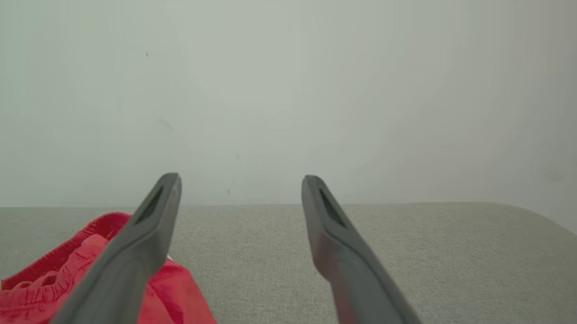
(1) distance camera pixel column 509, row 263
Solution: Approx. 0.345 metres.
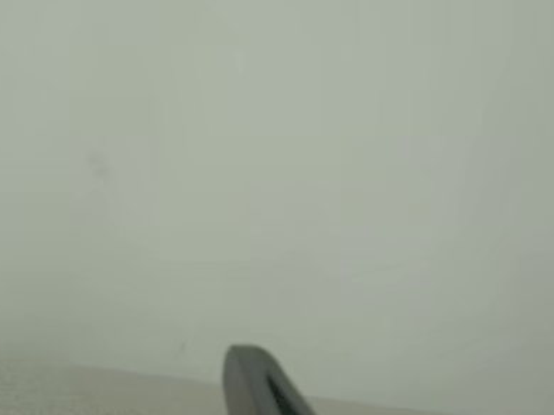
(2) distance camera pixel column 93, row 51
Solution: Approx. 0.592 metres.
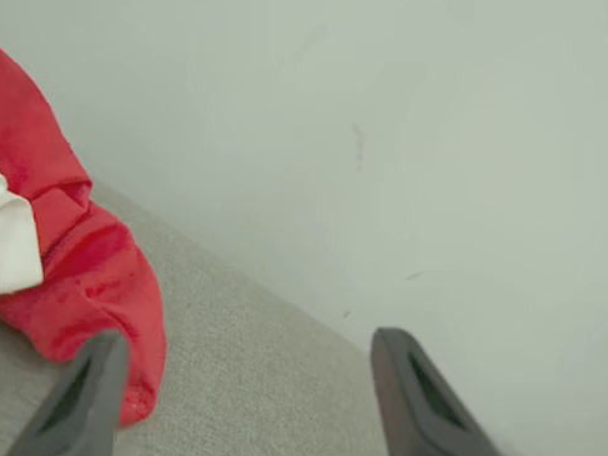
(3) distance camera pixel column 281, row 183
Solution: Approx. 0.652 metres.
